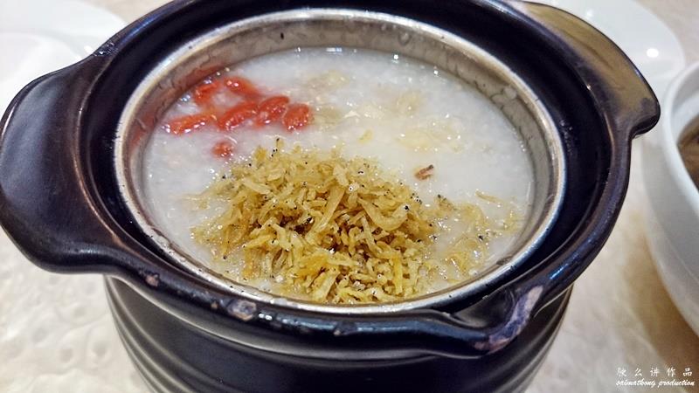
Operator: What depth would a depth sensor at the camera report for the rice porridge seen at (337,137) (inches)?
Robot: 13.6
Operator: What depth would a depth sensor at the camera report for the red wolfberry seen at (189,123) (inches)?
Robot: 13.5
Operator: What depth would a depth sensor at the camera report for the surface at (28,277) (inches)?
Robot: 14.6
Operator: What depth would a depth sensor at the camera report for the surface at (654,332) (inches)?
Robot: 14.5
